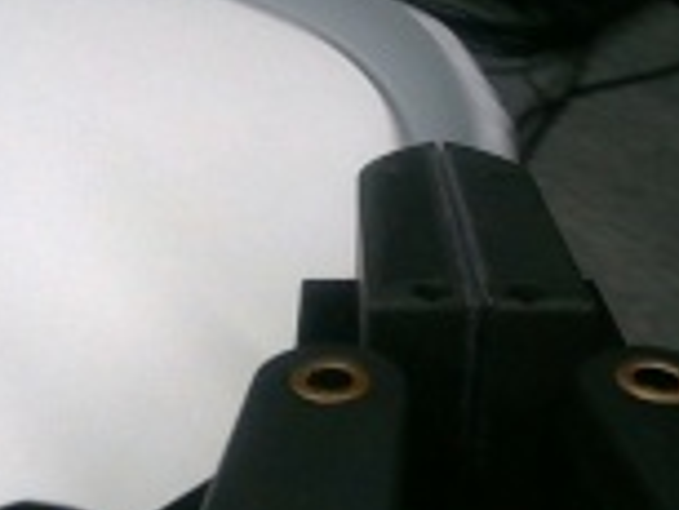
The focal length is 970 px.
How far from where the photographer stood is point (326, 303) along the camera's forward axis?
9.5cm

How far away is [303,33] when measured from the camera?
188mm

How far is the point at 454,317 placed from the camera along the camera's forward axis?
3.10 inches

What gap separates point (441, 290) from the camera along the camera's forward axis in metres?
0.081

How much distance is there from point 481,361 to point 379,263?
1.3 centimetres

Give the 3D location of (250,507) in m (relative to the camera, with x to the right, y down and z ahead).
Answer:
(-0.005, 0.015, 0.060)

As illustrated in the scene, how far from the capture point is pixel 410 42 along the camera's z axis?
0.628 feet

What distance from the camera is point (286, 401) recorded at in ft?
0.230

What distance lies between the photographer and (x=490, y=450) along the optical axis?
3.21 inches

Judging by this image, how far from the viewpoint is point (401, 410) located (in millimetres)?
70

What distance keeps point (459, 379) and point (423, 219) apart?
0.020m

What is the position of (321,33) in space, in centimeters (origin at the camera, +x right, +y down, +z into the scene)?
(-0.4, -4.4, 18.8)

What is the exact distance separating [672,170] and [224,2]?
1465mm

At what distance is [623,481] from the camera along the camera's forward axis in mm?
64

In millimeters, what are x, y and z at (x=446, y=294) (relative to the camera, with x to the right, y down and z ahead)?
(9, 3, 81)
